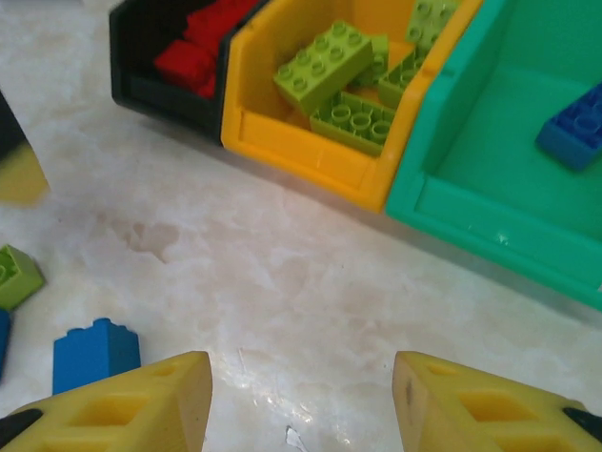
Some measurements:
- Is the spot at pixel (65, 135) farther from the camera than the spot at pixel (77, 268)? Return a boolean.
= true
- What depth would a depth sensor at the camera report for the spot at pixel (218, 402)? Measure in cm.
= 20.3
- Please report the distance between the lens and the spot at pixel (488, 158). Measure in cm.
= 24.4
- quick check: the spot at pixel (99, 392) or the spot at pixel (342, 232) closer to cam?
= spot at pixel (99, 392)
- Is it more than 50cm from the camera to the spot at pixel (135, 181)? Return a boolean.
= false
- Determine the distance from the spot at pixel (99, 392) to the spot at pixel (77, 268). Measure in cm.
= 22.9
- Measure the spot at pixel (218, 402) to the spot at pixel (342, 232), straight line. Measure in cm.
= 12.3
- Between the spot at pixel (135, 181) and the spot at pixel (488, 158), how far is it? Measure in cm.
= 25.9
